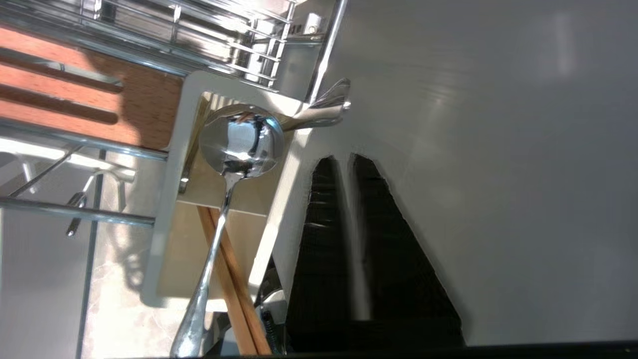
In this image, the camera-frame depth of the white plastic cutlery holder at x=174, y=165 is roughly 0.195m.
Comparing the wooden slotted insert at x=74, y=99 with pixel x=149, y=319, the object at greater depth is pixel x=149, y=319.
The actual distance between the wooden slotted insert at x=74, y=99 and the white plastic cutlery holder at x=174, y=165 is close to 0.059m.
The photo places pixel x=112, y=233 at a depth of 0.800m.
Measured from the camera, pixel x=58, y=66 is 0.162m away.
